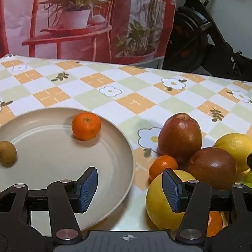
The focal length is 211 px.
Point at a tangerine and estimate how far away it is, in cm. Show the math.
Position in the image: (86, 126)
Edges: (71, 126), (101, 126)
Size in the image = 101 − 71 = 30 px
Actual size ≈ 4.0 cm
Depth = focal length × actual size ÷ size in the image = 211 × 4.0 ÷ 30 = 28.1 cm
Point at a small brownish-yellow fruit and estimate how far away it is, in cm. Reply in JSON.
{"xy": [6, 153], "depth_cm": 22.5}
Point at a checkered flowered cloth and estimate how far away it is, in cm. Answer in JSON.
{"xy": [122, 101], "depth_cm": 38.7}
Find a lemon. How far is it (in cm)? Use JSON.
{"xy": [237, 147], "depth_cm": 25.3}
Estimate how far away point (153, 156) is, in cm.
28.8
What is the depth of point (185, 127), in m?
0.262
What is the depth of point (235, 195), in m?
0.084
